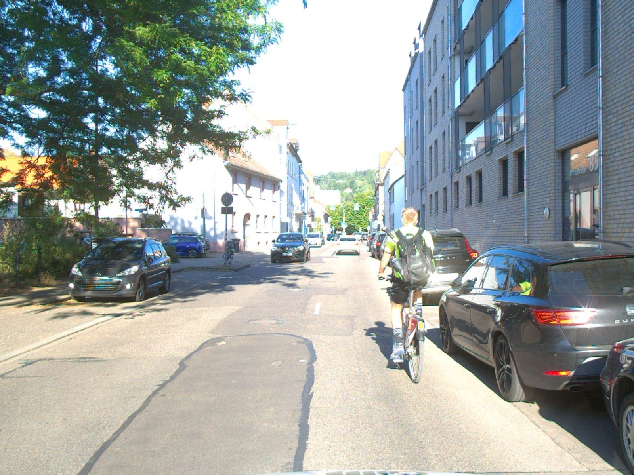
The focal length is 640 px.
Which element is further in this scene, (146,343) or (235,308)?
(235,308)

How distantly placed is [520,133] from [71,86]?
1275 centimetres

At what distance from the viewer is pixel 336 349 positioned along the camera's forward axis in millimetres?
8840

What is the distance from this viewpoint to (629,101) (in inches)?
447

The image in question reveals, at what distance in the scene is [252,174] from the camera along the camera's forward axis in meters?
57.8

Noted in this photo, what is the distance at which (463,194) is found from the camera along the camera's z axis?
28439 millimetres

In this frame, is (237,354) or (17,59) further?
(17,59)

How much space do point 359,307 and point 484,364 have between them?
6.49 meters

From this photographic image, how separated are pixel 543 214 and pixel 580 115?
10.5ft

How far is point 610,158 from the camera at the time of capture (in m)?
12.2

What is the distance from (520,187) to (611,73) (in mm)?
7523

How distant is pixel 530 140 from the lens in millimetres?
17695

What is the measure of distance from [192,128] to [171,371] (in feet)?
37.2

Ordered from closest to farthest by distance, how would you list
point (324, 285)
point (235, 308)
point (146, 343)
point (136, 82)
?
point (146, 343), point (136, 82), point (235, 308), point (324, 285)

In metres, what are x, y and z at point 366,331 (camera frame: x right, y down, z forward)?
(0.83, 1.51, 10.80)

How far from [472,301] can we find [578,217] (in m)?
9.35

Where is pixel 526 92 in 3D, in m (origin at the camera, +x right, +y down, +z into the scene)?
(5.93, -3.93, 17.85)

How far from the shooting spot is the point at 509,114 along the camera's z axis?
1979cm

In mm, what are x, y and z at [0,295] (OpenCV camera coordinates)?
(-7752, 1367, 16006)

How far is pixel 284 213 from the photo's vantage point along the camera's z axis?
224ft

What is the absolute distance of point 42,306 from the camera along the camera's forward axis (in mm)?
14052

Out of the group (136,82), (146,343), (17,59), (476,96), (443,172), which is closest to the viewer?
(146,343)

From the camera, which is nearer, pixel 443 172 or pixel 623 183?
pixel 623 183
